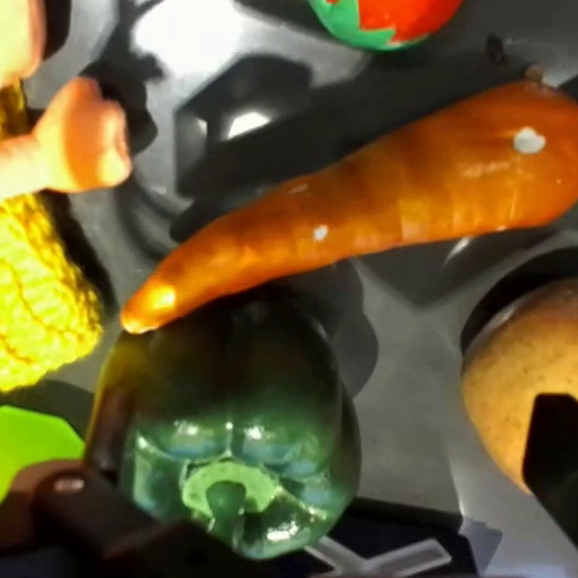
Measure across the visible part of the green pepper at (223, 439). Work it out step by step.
True span ≈ 7.8 cm
Endpoints: (182, 319), (264, 557)
Span in the image = sqrt((264 - 182)^2 + (557 - 319)^2) = 252 px
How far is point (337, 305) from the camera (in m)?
0.269
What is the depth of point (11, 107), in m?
0.236
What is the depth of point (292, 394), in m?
0.201
